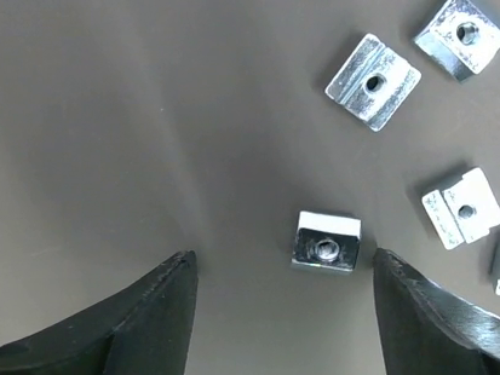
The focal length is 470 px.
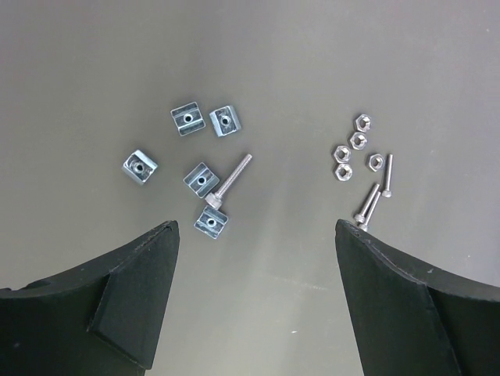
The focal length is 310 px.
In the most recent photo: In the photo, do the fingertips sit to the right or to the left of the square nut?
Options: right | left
right
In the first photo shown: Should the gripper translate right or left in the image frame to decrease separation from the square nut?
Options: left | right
right
